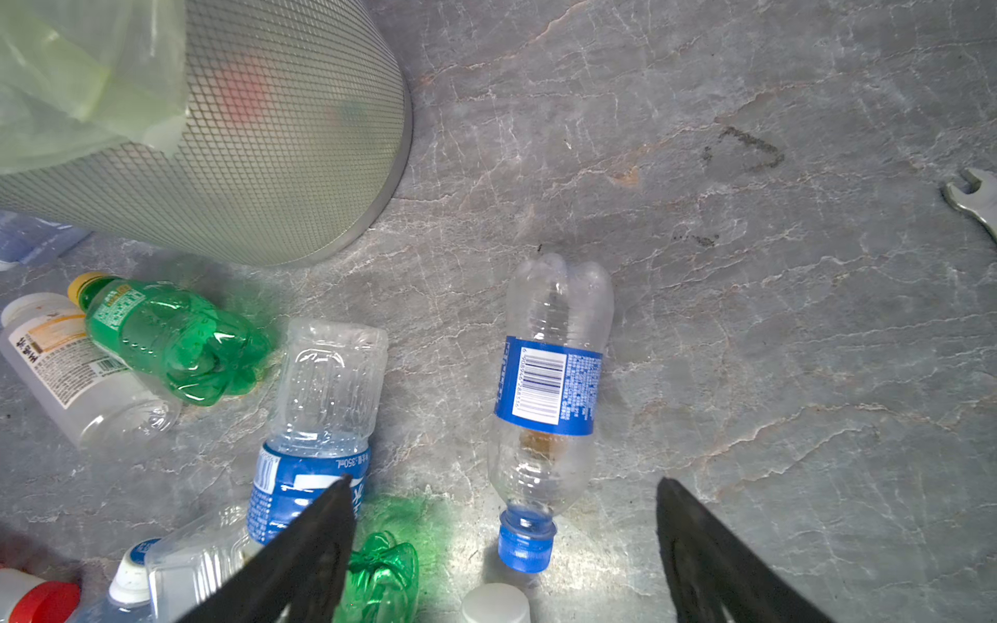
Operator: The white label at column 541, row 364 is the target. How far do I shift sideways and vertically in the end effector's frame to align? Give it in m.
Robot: Move the gripper 0.022 m right and 0.025 m down.
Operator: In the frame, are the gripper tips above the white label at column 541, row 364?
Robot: No.
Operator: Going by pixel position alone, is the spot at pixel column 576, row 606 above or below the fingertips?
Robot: In the shot, the spot at pixel column 576, row 606 is below the fingertips.
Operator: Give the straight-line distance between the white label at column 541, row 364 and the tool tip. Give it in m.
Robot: Around 0.096 m, I'd say.
